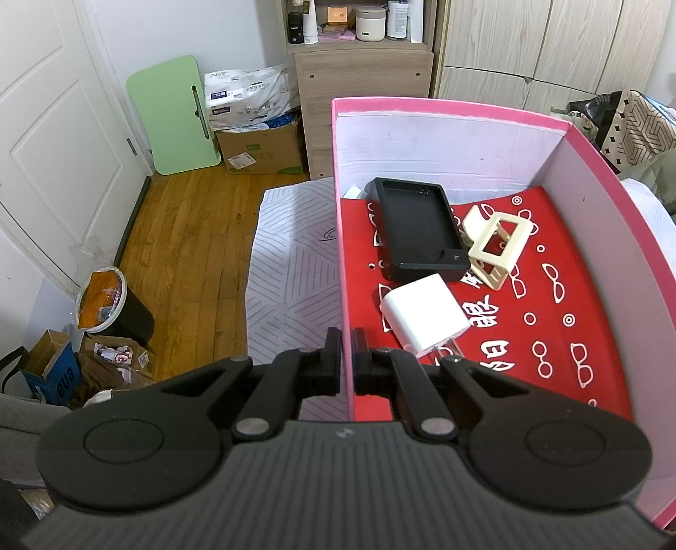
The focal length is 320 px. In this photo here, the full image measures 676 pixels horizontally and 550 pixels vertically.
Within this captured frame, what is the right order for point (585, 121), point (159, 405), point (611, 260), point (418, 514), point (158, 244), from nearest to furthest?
point (418, 514) → point (159, 405) → point (611, 260) → point (585, 121) → point (158, 244)

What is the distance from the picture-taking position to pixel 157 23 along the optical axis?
0.826m

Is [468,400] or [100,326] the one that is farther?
[100,326]

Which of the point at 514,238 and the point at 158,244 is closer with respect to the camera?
the point at 514,238

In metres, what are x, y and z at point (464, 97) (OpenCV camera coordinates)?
(0.433, -0.584, 0.940)

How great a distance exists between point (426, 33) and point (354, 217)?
0.959m

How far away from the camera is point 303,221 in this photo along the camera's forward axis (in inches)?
10.10

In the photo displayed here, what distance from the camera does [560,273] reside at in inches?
8.00

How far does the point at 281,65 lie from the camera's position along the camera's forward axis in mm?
1000

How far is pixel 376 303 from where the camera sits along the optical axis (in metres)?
0.191

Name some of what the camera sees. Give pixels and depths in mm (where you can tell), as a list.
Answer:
- white charger block [425,315]: 167 mm
- pink box [343,262]
- black tray [416,229]: 216 mm

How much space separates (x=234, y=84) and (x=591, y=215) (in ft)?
3.807

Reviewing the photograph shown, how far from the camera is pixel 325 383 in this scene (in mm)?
93

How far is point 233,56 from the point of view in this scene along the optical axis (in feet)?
3.430

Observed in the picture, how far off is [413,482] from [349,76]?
1.070m

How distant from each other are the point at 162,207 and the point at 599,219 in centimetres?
152.5

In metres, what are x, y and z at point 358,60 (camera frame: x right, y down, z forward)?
(0.054, -0.642, 0.849)

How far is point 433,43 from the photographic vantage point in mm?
814
